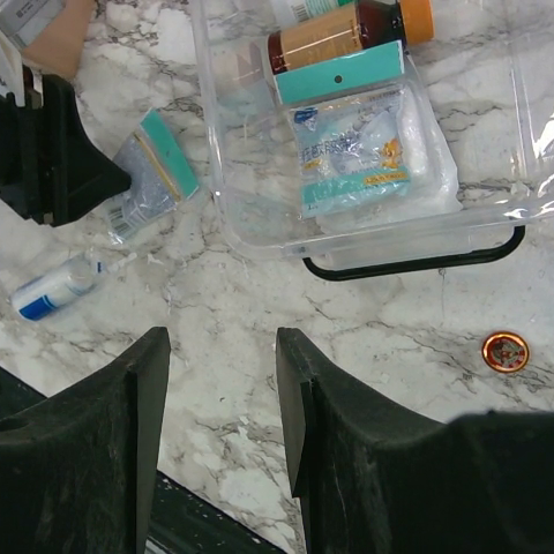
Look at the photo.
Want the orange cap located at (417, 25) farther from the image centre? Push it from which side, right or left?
Left
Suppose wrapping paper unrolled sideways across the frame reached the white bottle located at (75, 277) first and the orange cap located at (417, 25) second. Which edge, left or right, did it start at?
Left
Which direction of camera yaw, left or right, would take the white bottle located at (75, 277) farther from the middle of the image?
Right
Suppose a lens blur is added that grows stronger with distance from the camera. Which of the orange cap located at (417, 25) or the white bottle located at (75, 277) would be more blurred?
The white bottle
